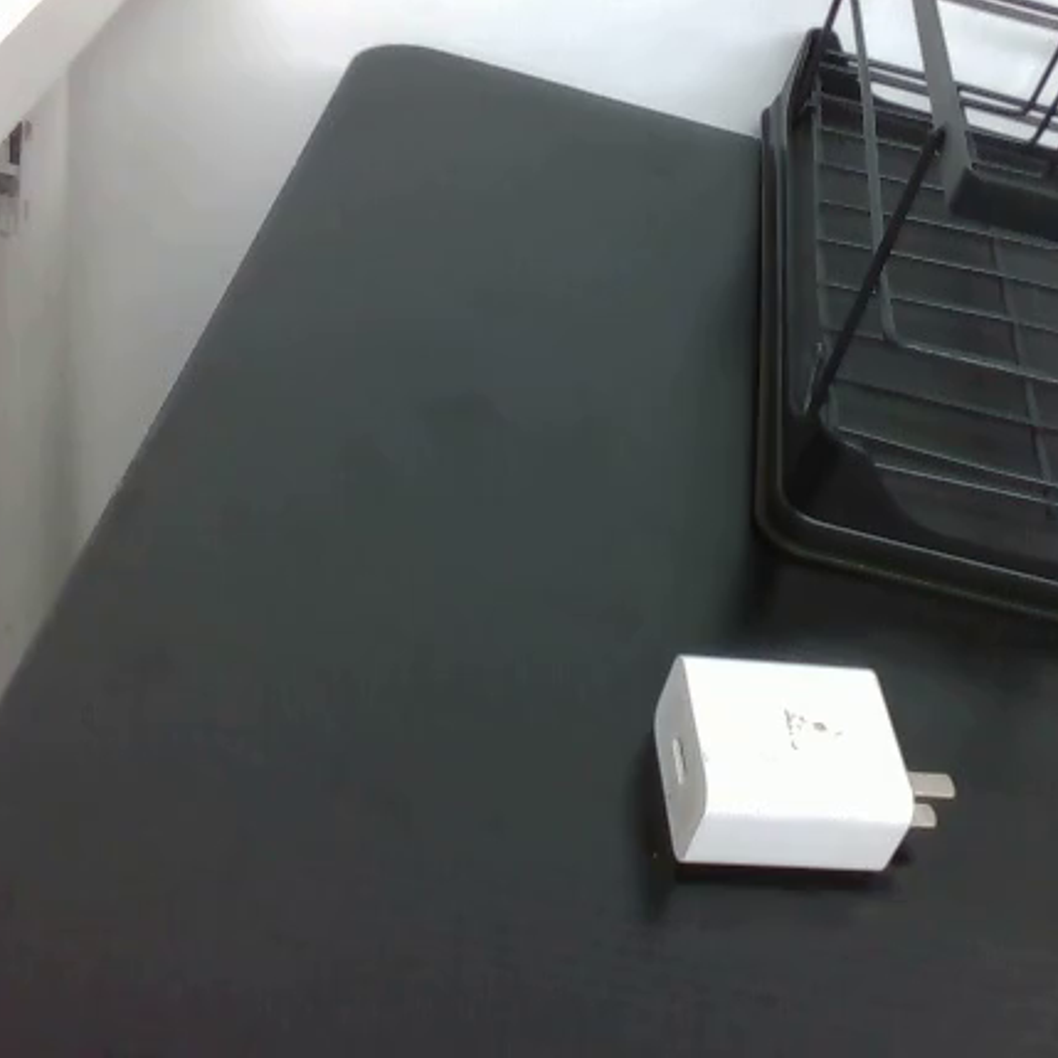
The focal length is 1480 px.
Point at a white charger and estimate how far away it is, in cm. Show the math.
Position in the image: (783, 768)
Edge pixels: (660, 758), (904, 769)
Apparent size = sqrt((904 - 660)**2 + (769 - 758)**2) = 244 px
Actual size ~ 6.0 cm
Depth = focal length * actual size / apparent size = 1480 * 6.0 / 244 = 36.4 cm
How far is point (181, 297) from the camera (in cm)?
80.6
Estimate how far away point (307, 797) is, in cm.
35.2
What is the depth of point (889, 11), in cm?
68.1
